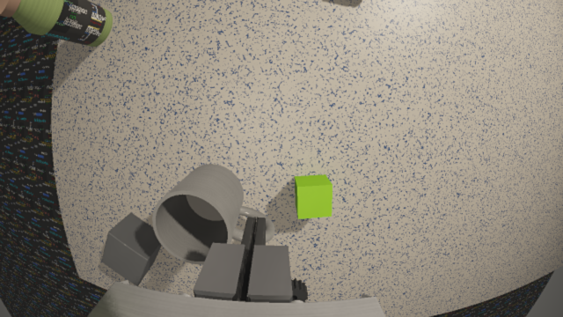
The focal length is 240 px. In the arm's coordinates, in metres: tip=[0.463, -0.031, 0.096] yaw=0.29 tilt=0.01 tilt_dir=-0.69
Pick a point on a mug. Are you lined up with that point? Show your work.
Mug: at (198, 218)
Where the gripper would land: (264, 175)
Gap right in the picture ≈ -0.074 m
Gap up in the picture ≈ -0.049 m
Picture right, in the arm's axes = (cos(yaw), sin(yaw)) = (cos(0.29), sin(0.29)) = (0.958, 0.286)
Picture up, in the arm's axes = (-sin(yaw), cos(yaw)) = (-0.286, 0.958)
Move = gap right * picture right + gap up * picture up = -0.074 * (0.958, 0.286) + (-0.049) * (-0.286, 0.958) = (-0.057, -0.068) m
New position = tip + move = (0.463, -0.031) + (-0.057, -0.068) = (0.406, -0.099) m
Length of the move = sqrt((-0.057)^2 + (-0.068)^2) = 0.089 m
Lined up (within 0.02 m)? 0.089 >= 0.02, so no
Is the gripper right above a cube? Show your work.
Cube: at (313, 196)
Where the gripper would land: (264, 175)
Gap right in the picture ≈ 0.048 m
Gap up in the picture ≈ -0.010 m
Picture right, in the arm's axes = (cos(yaw), sin(yaw)) = (cos(0.29), sin(0.29)) = (0.958, 0.286)
Picture up, in the arm's axes = (-sin(yaw), cos(yaw)) = (-0.286, 0.958)
Move = gap right * picture right + gap up * picture up = 0.048 * (0.958, 0.286) + (-0.010) * (-0.286, 0.958) = (0.049, 0.004) m
New position = tip + move = (0.463, -0.031) + (0.049, 0.004) = (0.512, -0.027) m
Length of the move = sqrt(0.049^2 + 0.004^2) = 0.049 m
Lined up (within 0.02 m)? 0.049 >= 0.02, so no
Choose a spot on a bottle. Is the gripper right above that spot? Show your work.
Bottle: at (62, 19)
Where the gripper would land: (264, 175)
Gap right in the picture ≈ -0.193 m
Gap up in the picture ≈ 0.167 m
Picture right, in the arm's axes = (cos(yaw), sin(yaw)) = (cos(0.29), sin(0.29)) = (0.958, 0.286)
Picture up, in the arm's axes = (-sin(yaw), cos(yaw)) = (-0.286, 0.958)
Move = gap right * picture right + gap up * picture up = -0.193 * (0.958, 0.286) + 0.167 * (-0.286, 0.958) = (-0.233, 0.105) m
New position = tip + move = (0.463, -0.031) + (-0.233, 0.105) = (0.230, 0.074) m
Length of the move = sqrt((-0.233)^2 + 0.105^2) = 0.256 m
Lined up (within 0.02 m)? 0.256 >= 0.02, so no
